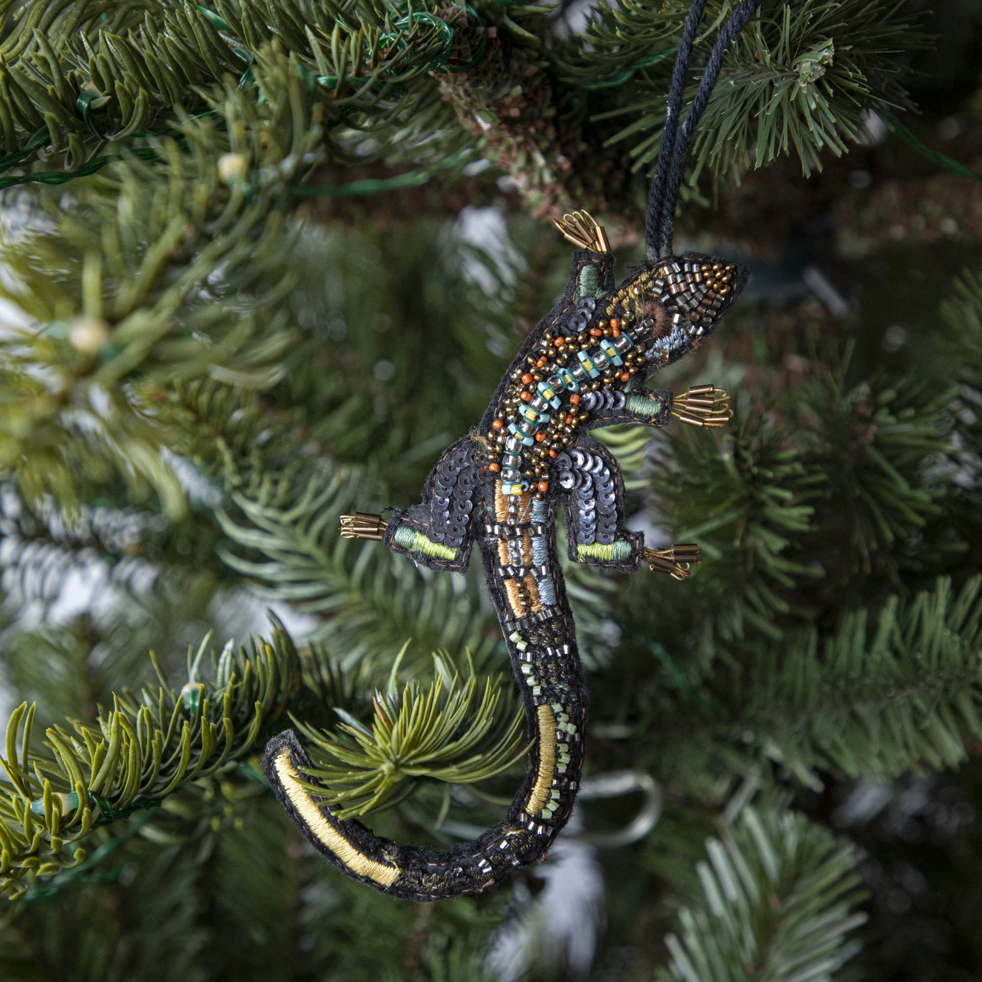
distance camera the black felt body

About 10.3 inches.

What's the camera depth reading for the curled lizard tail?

About 10.2 inches.

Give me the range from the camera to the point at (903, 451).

About 11.7 inches.

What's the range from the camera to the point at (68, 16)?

About 10.7 inches.

